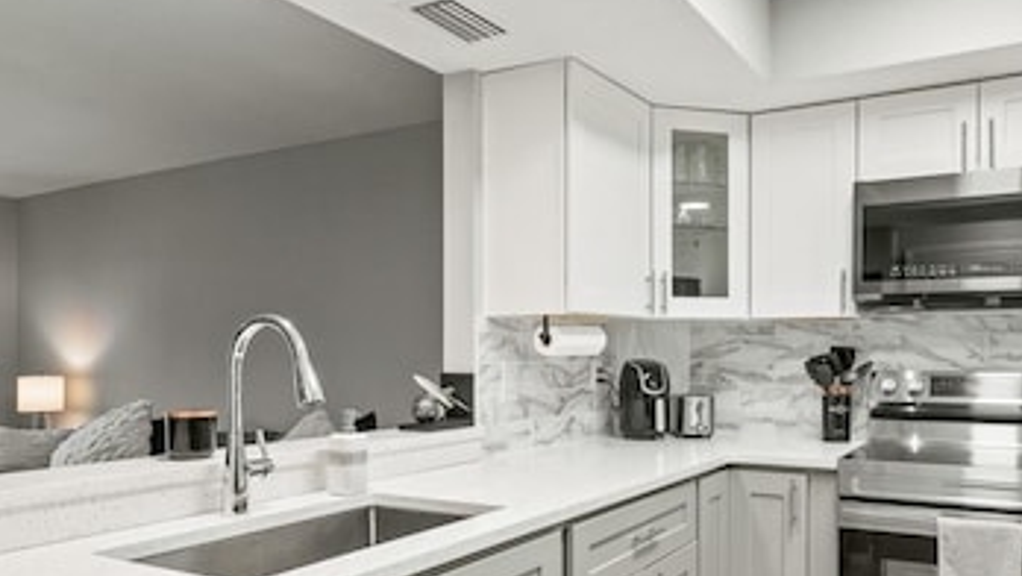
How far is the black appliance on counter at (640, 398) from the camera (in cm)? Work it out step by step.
Edges: (644, 358), (644, 439)
True span ≈ 31.4 cm
Span in pixels = 439 − 358 = 81 px
Focal length ≈ 800 px
Distance from the camera = focal length × true span / span in pixels = 800 × 31.4 / 81 = 310.1 cm
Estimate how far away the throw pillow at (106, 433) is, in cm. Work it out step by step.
Edges: (50, 456), (150, 443)
True span ≈ 24.5 cm
Span in pixels = √((150 − 50)² + (456 − 443)²) = 101 px
Distance from the camera = focal length × true span / span in pixels = 800 × 24.5 / 101 = 194.1 cm
